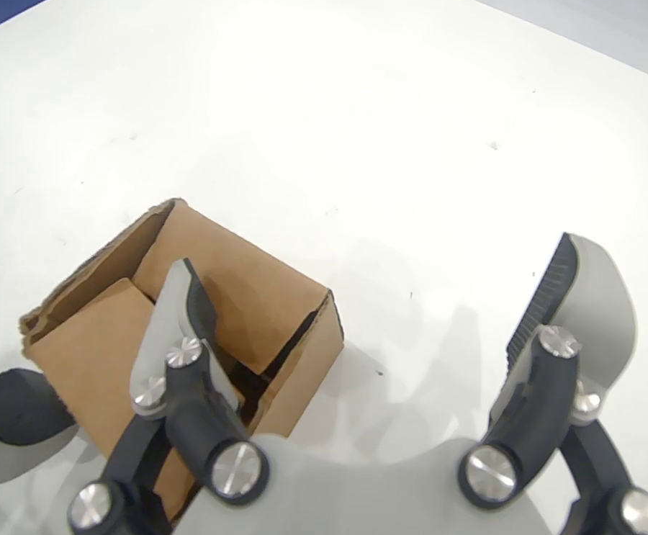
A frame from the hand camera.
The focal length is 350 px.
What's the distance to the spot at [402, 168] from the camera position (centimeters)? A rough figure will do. approx. 25 centimetres
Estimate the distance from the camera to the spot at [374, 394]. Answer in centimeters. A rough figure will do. approx. 18 centimetres
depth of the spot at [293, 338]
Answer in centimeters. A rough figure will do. approx. 13 centimetres
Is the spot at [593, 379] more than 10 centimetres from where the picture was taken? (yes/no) no
